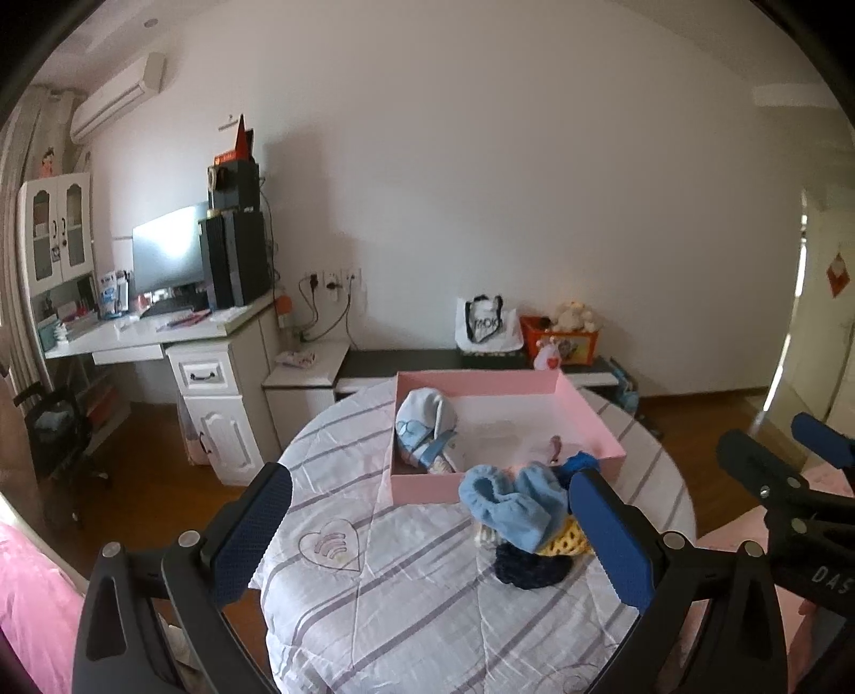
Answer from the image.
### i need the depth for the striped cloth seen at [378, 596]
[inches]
11.7 in

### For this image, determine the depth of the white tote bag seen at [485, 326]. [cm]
154.5 cm

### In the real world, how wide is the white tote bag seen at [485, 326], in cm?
29.7 cm

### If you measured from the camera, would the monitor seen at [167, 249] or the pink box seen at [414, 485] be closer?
the pink box

